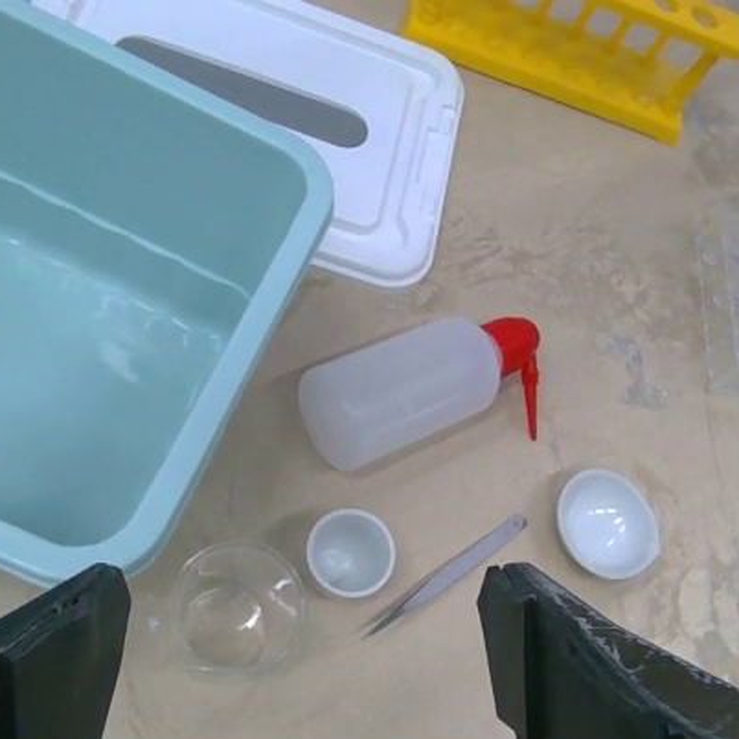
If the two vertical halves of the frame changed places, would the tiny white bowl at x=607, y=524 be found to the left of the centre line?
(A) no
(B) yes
B

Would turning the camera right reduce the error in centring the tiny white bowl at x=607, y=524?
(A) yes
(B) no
A

